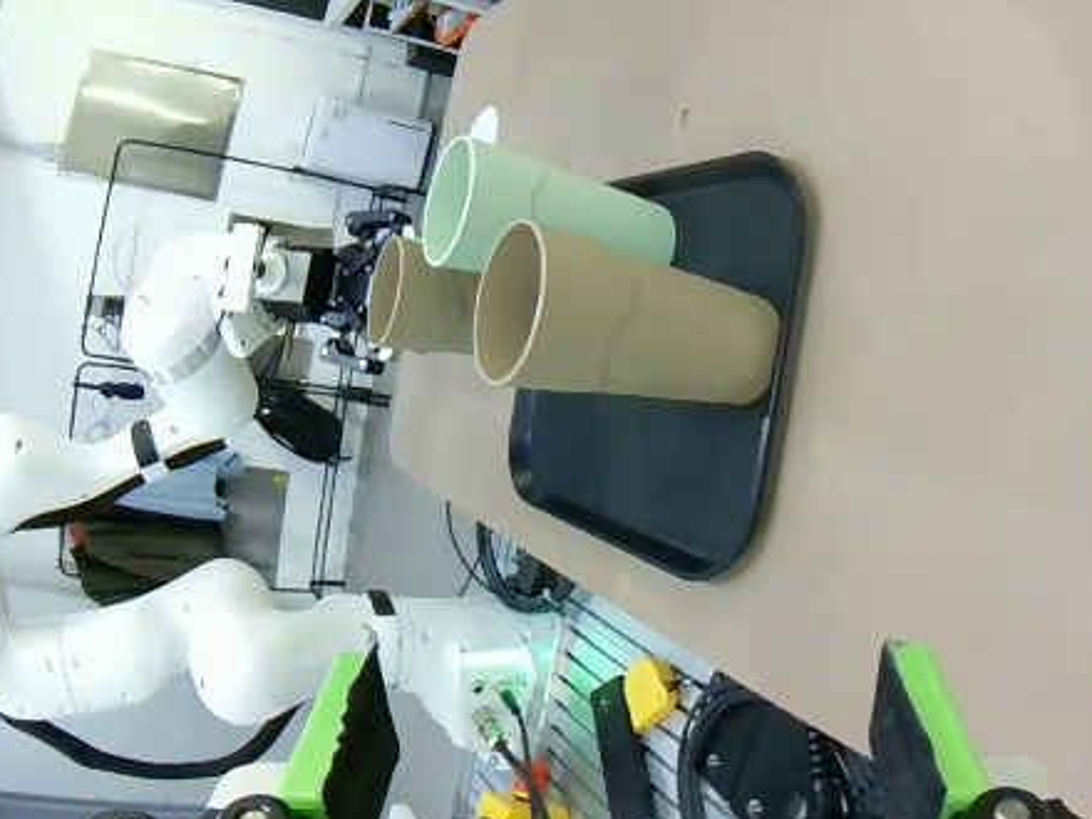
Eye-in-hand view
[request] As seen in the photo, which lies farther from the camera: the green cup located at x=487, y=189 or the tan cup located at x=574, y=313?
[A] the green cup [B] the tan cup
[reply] A
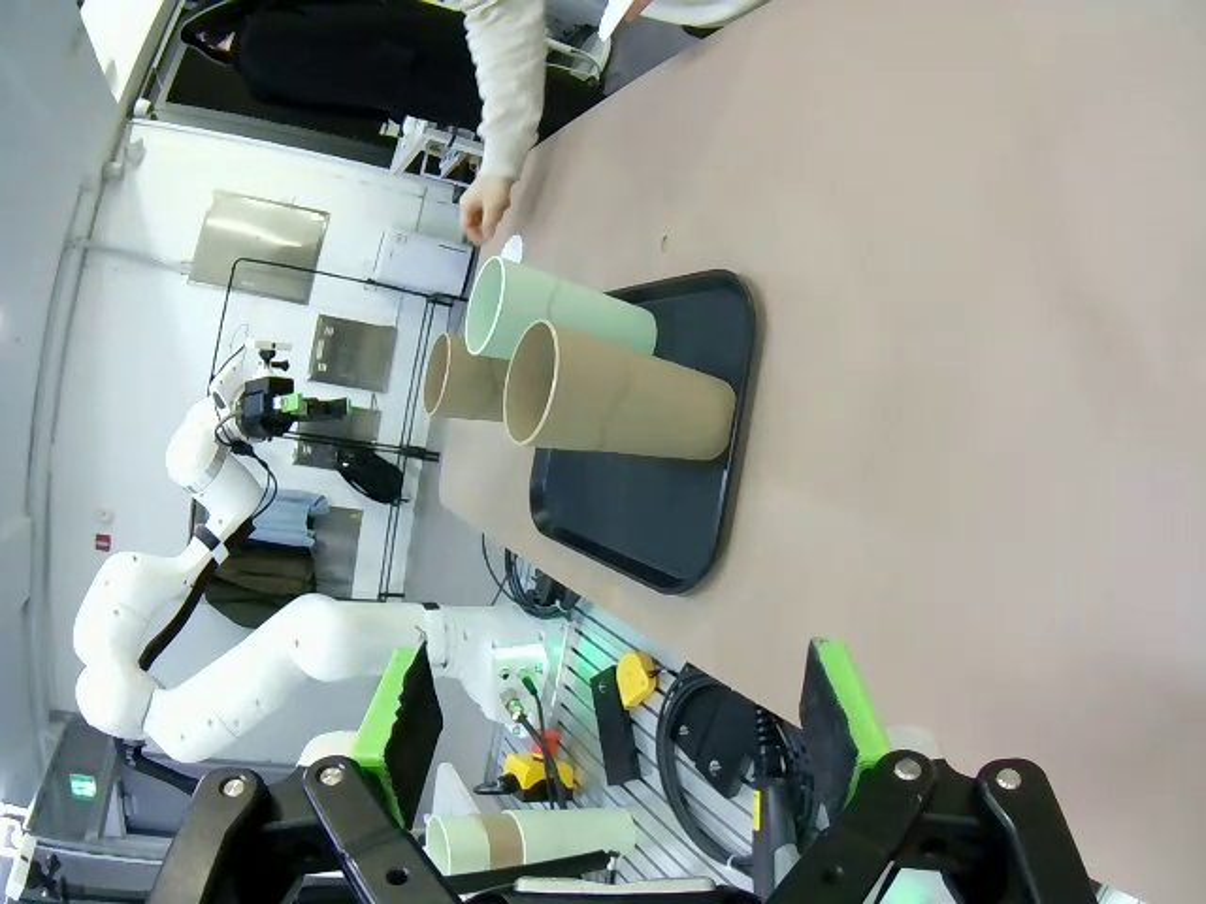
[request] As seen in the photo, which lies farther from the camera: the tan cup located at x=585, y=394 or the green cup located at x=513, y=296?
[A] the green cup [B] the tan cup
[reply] A
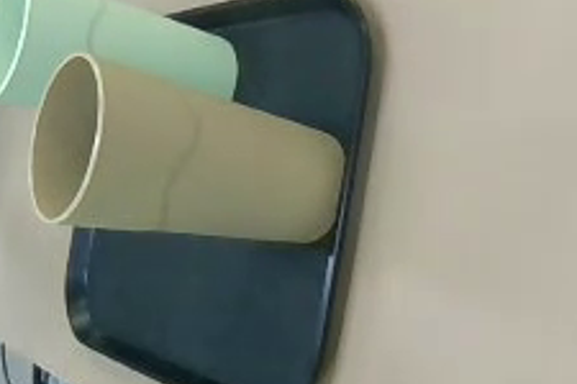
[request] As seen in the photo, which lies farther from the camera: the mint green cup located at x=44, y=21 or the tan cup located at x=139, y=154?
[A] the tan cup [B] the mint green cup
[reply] B
